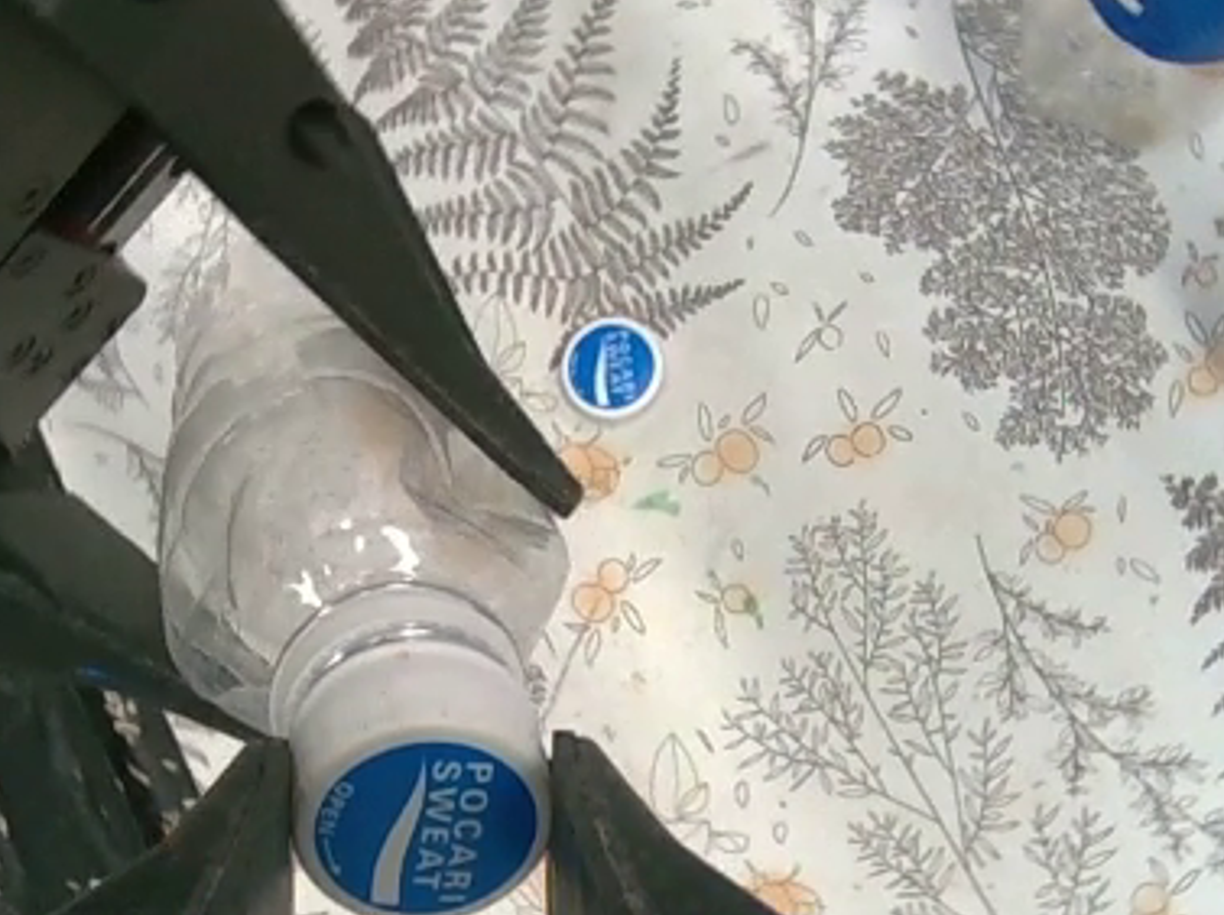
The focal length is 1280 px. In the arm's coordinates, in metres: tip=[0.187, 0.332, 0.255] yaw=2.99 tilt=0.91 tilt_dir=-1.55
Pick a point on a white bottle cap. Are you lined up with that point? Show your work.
White bottle cap: pixel (413, 731)
Spot straight below the gripper: (427, 765)
Error right in the picture ≈ 0.001 m
Error up in the picture ≈ 0.005 m
Picture right, in the arm's axes = (cos(yaw), sin(yaw)) = (cos(2.99), sin(2.99)) = (-0.989, 0.151)
Picture up, in the arm's axes = (-sin(yaw), cos(yaw)) = (-0.151, -0.989)
Move = error right * picture right + error up * picture up = 0.001 * (-0.989, 0.151) + 0.005 * (-0.151, -0.989) = (-0.002, -0.005) m
Target = tip + move = (0.187, 0.332) + (-0.002, -0.005) = (0.185, 0.327) m
Distance to move = sqrt((-0.002)^2 + (-0.005)^2) = 0.005 m
Lined up (within 0.02 m)? 0.005 < 0.02, so yes
